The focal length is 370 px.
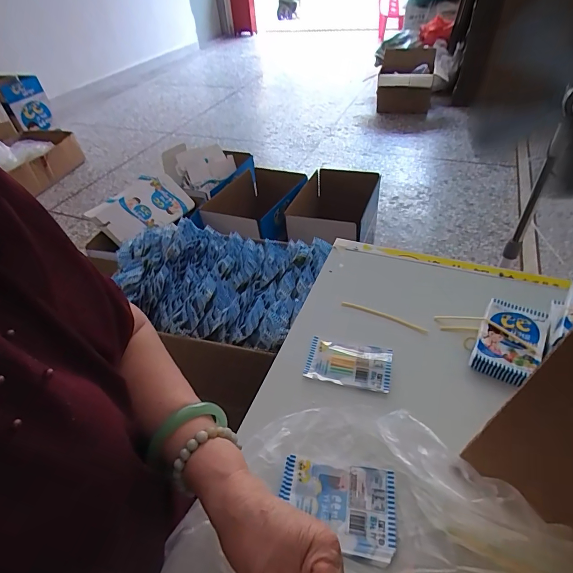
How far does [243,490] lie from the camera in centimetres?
27.0

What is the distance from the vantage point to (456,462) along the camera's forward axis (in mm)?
303

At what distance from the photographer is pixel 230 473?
0.282 metres

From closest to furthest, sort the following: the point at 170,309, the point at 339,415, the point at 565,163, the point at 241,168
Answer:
the point at 339,415 < the point at 170,309 < the point at 565,163 < the point at 241,168

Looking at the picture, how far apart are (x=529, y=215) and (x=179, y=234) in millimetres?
864

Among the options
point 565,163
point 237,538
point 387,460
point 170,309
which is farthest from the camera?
point 565,163

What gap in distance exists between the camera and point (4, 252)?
223 millimetres

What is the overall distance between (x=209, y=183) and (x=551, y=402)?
1211mm

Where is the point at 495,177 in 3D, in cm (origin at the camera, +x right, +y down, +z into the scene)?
(115.3, -60.2, 202.0)

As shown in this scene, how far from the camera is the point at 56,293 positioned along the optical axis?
0.259m

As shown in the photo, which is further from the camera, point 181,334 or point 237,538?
point 181,334

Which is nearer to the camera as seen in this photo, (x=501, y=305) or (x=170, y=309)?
(x=501, y=305)

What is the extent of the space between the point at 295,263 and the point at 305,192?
58.4 cm

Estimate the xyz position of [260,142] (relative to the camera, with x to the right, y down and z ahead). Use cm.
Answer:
(-20.0, -109.3, 277.6)

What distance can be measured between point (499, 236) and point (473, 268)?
1307 mm

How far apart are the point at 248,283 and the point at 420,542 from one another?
0.512m

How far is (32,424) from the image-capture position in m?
0.204

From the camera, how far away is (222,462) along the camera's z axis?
0.948 ft

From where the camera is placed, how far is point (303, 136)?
105.66 inches

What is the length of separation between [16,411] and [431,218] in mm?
1878

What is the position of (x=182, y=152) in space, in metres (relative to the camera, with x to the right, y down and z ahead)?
(-0.375, -0.482, 1.314)

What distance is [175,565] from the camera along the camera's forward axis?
31.1 centimetres

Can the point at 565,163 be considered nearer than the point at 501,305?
No
